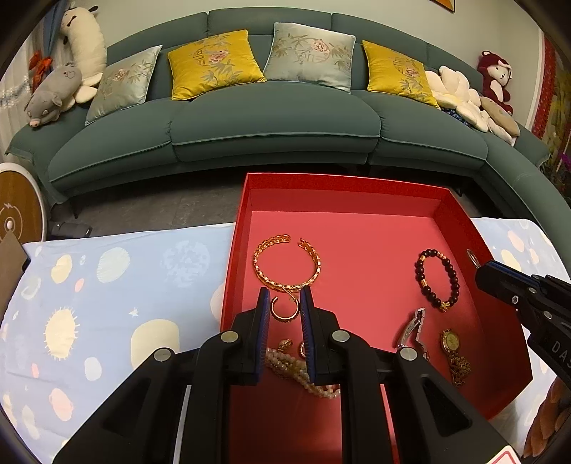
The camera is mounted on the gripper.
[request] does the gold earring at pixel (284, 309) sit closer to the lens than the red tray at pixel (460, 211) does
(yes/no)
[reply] yes
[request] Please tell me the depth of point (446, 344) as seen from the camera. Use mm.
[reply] I'd estimate 136 mm.
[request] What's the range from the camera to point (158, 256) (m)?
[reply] It's 0.195 m away.
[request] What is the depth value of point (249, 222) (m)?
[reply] It's about 0.221 m away.
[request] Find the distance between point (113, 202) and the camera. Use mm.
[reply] Approximately 867 mm.
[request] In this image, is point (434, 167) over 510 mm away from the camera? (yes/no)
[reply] yes
